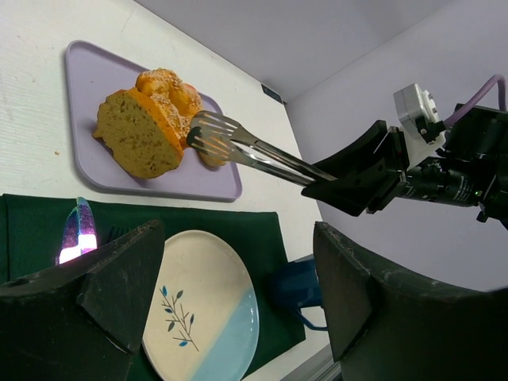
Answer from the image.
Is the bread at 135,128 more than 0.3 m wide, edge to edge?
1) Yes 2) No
2
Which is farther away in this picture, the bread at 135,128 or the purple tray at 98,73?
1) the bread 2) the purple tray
2
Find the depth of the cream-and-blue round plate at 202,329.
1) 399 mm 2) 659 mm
1
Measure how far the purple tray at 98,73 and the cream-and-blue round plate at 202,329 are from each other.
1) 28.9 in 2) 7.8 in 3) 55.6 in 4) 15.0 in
4
